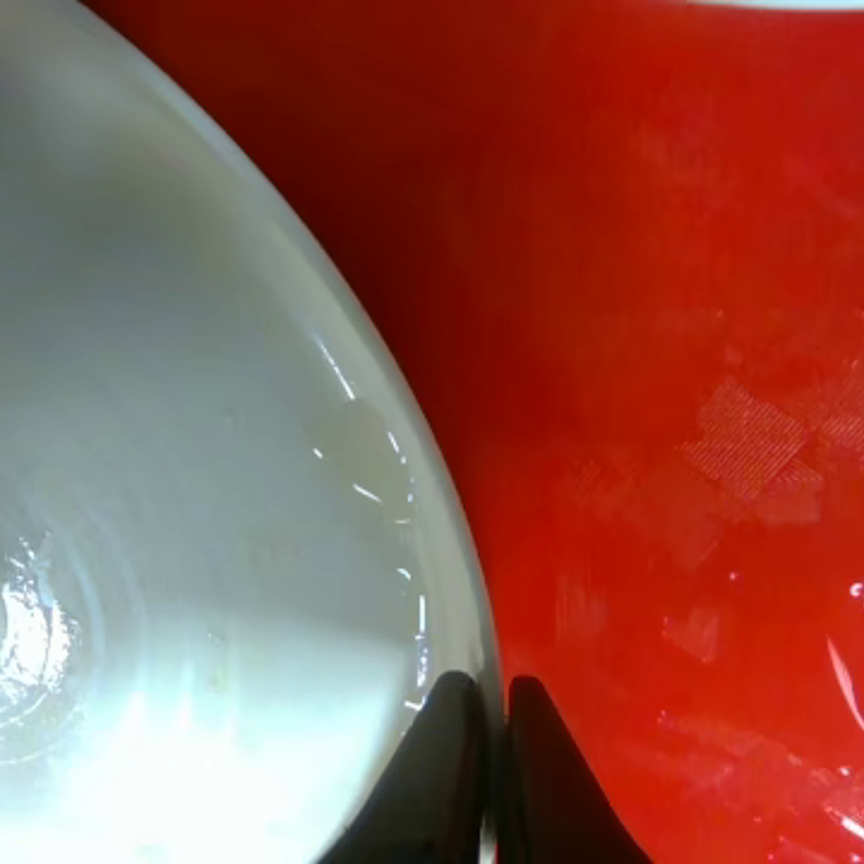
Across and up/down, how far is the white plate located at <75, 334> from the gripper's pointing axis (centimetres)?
5.2 to the left, then 4.1 up
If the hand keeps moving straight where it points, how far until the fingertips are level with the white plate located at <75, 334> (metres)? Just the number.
0.022
